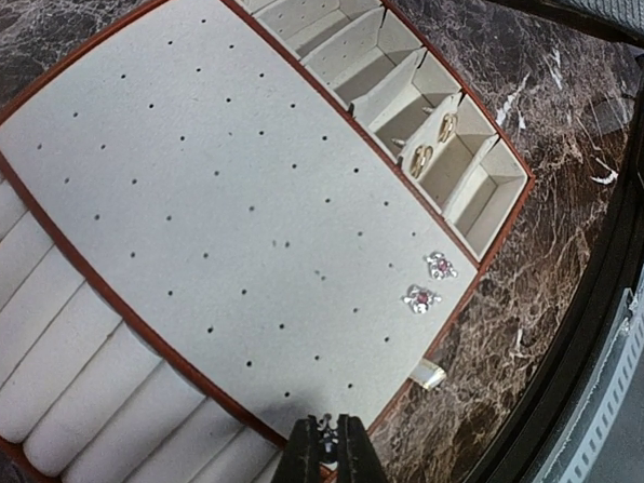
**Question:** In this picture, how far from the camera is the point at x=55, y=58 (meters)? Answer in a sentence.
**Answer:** Its depth is about 0.104 meters.

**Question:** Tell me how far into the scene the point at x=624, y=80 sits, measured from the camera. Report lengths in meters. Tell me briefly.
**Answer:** 0.286 meters from the camera.

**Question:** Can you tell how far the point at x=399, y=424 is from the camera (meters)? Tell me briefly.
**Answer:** 0.138 meters, roughly.

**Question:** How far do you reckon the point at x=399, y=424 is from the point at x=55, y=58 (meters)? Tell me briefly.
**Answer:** Roughly 0.199 meters.

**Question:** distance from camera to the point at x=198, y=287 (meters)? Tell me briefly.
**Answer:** Roughly 0.096 meters from the viewpoint.

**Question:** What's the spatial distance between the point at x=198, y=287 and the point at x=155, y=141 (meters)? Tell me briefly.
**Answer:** Somewhere around 0.043 meters.

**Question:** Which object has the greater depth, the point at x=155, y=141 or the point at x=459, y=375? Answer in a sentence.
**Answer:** I think the point at x=459, y=375.

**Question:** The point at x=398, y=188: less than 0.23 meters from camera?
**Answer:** Yes.

